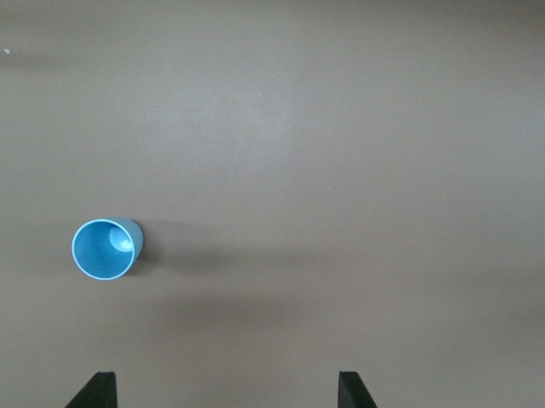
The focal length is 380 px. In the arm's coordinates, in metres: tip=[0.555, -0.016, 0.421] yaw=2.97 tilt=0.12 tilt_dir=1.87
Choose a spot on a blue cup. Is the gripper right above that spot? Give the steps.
Blue cup: pixel (108, 245)
Spot straight below the gripper: (231, 225)
Offset right in the image ≈ -0.183 m
Offset up in the image ≈ -0.024 m
Image right, in the arm's axes = (cos(yaw), sin(yaw)) = (cos(2.97), sin(2.97)) = (-0.985, 0.171)
Image up, in the arm's axes = (-sin(yaw), cos(yaw)) = (-0.171, -0.985)
Move = offset right · image right + offset up · image up = -0.183 · (-0.985, 0.171) + (-0.024) · (-0.171, -0.985) = (0.184, -0.008) m
New position = tip + move = (0.555, -0.016) + (0.184, -0.008) = (0.739, -0.024) m
Distance to move = √(0.184² + (-0.008)²) = 0.184 m
Lined up (within 0.02 m)? 0.184 ≥ 0.02, so no
